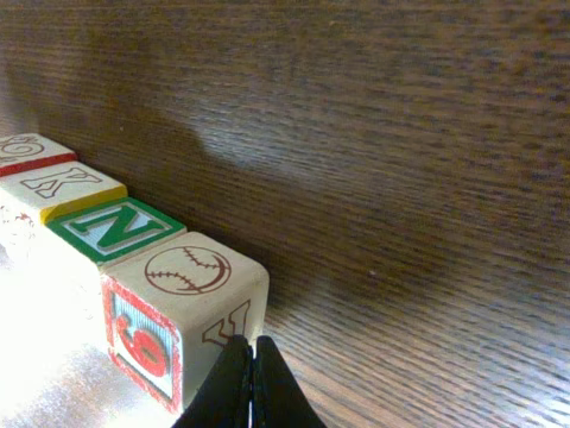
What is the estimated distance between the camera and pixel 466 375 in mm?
85

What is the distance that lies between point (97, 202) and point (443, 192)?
9.6cm

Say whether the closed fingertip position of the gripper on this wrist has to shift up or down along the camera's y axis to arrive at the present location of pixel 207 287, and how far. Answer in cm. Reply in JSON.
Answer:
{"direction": "up", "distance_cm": 1.8}

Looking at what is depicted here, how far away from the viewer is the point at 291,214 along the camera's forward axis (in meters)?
0.096

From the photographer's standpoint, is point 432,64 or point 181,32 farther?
point 181,32

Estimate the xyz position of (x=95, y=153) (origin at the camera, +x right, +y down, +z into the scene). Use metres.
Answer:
(-0.068, -0.022, 0.133)

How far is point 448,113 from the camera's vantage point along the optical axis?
7.1 centimetres

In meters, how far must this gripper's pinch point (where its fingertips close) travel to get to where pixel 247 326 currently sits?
0.007

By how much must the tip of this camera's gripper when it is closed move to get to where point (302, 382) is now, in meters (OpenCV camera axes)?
(0.014, 0.014, 0.018)

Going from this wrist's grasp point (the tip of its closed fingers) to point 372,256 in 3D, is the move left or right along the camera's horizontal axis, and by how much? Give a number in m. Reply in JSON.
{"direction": "right", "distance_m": 0.029}

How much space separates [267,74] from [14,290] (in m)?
0.226

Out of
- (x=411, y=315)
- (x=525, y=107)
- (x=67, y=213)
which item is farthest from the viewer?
(x=67, y=213)

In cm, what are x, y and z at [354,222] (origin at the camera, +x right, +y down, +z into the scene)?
(1.5, 0.2, 8.8)

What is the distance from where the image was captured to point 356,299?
0.306 feet

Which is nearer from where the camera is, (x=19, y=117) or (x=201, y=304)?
(x=201, y=304)

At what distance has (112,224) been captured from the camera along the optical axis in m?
0.106

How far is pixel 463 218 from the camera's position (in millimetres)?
75

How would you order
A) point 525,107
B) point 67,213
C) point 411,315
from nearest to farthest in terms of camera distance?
point 525,107
point 411,315
point 67,213

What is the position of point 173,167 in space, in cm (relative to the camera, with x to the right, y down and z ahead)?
(-3.3, -1.4, 11.3)

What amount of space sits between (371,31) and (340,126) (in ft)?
0.061

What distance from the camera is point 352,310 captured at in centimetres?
9.5

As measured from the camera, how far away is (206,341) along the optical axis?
0.083m

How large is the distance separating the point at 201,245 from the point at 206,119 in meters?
0.034

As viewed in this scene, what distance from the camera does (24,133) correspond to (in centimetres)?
15.7

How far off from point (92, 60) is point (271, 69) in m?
0.069

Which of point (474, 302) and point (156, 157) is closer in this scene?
point (474, 302)

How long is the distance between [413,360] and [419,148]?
0.048 m
